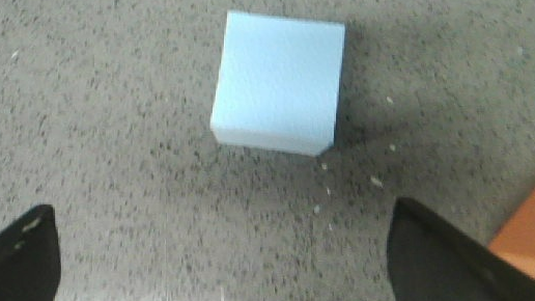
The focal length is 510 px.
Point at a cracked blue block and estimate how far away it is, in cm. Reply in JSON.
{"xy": [279, 81], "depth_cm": 25.2}
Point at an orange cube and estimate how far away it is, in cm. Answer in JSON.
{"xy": [528, 240], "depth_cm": 25.4}
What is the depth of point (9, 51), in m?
0.32
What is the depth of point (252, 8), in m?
0.33
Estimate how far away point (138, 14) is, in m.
0.33
